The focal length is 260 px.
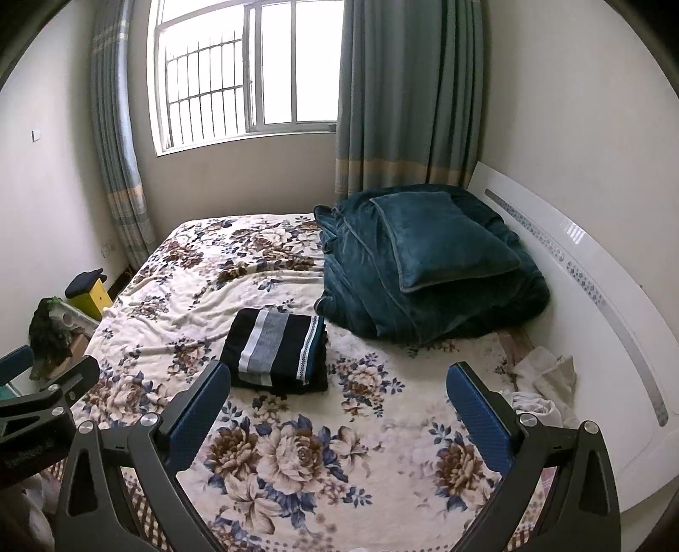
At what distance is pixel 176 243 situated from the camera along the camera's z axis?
1.263 m

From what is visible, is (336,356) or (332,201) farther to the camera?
(332,201)

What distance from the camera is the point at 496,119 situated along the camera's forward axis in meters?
1.020

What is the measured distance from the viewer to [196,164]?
1459 millimetres

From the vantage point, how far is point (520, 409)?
1.702ft

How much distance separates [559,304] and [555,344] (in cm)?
13.7

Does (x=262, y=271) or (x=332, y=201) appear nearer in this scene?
(x=262, y=271)

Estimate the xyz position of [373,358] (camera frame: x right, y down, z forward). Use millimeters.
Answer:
(111, 216, 752)

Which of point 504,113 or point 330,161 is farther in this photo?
point 330,161

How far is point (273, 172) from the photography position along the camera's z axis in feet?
5.010

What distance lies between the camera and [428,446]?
53.8 cm

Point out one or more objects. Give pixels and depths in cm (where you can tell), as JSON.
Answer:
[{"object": "white cloth", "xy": [541, 382], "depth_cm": 53.8}, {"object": "folded striped garment", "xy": [278, 350], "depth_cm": 68.0}, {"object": "teal blanket", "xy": [357, 272], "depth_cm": 88.0}, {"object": "headboard", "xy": [594, 272]}]

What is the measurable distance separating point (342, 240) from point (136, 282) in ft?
3.387

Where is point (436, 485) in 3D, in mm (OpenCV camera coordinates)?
(237, 474, 451)

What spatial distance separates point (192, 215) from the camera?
1.673 metres

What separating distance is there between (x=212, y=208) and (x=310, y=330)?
138.6cm

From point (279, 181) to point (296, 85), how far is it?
65.3 cm

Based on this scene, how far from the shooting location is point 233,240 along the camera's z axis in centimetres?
123.3
